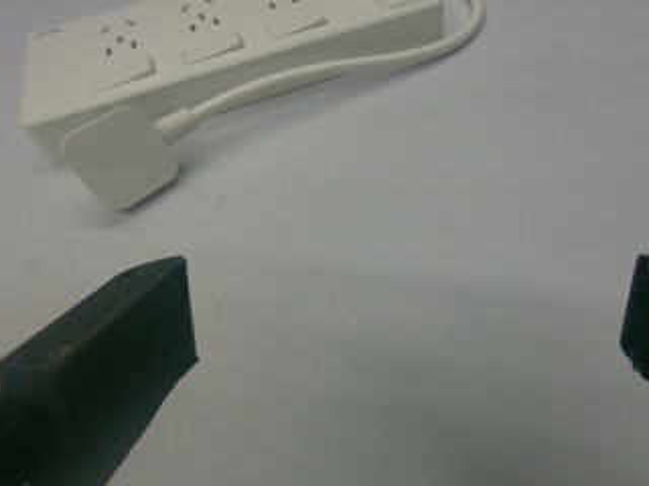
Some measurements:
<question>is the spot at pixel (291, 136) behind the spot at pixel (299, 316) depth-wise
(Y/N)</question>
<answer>Y</answer>
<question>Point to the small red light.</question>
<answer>not in the image</answer>
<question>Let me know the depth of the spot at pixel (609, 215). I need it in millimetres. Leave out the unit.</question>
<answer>164</answer>
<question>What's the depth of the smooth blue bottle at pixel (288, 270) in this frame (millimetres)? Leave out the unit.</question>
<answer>smooth blue bottle not visible</answer>
